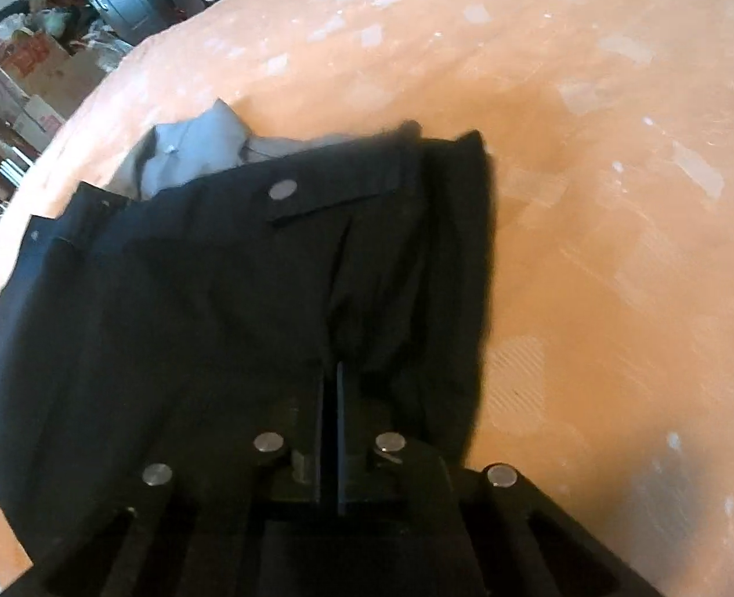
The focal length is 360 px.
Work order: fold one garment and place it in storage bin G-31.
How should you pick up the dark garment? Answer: Pinch its waistband and lift gently.
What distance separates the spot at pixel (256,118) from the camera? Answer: 249 mm
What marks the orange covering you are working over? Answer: Scattered pale, roughly rectangular patches.
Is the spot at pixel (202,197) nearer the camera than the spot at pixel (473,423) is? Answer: no
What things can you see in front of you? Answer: I can see a dark garment with a grey cloth behind it on an orange covering, some clutter in the far corner, and my gripper.
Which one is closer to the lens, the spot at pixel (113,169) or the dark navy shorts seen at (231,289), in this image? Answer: the dark navy shorts seen at (231,289)
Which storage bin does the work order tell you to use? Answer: The work order says to use storage bin G-31.
